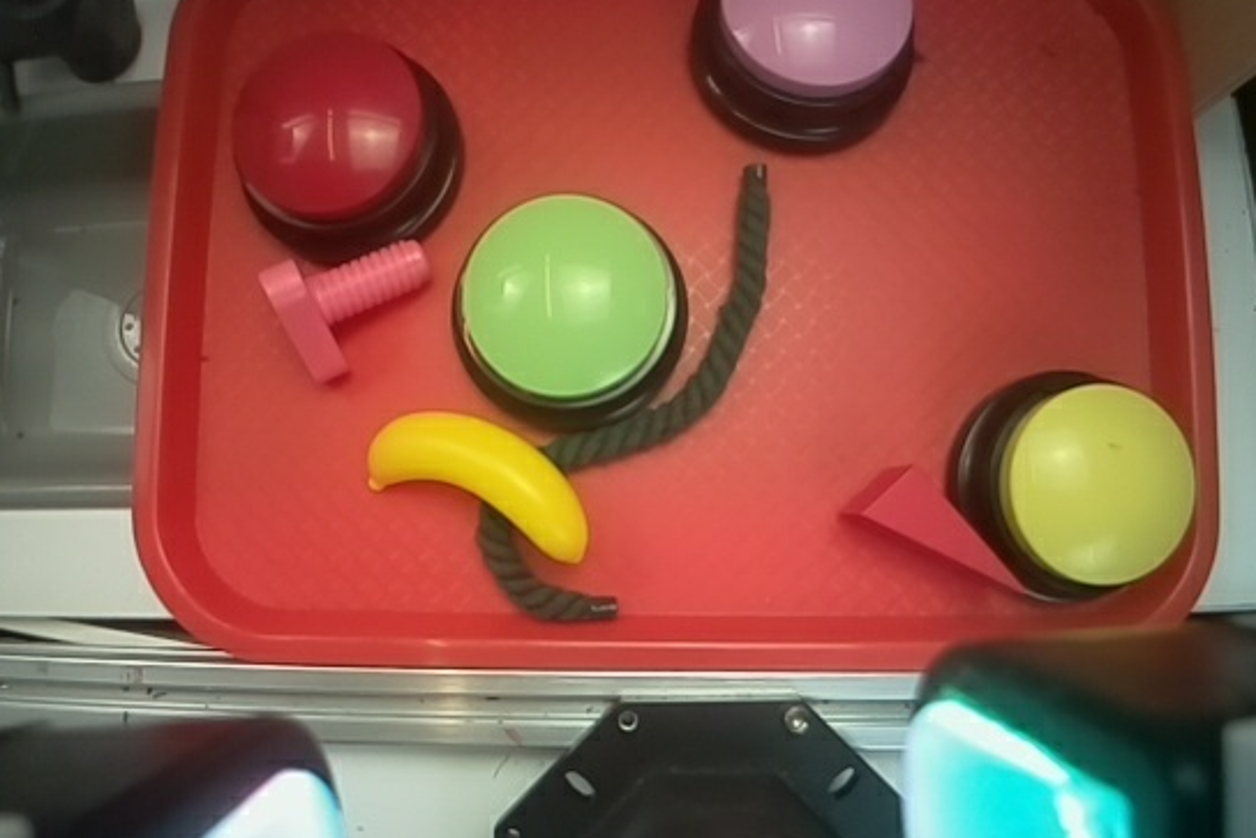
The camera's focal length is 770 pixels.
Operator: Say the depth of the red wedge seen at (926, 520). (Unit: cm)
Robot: The camera is 27 centimetres from the red wedge seen at (926, 520).
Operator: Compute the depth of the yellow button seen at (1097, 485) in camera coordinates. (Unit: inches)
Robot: I'd estimate 10 inches.
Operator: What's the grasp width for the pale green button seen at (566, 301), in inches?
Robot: Approximately 3 inches.
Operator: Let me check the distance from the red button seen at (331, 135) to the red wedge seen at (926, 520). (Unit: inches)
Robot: Somewhere around 10 inches.
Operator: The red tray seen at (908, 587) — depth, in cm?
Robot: Looks like 28 centimetres.
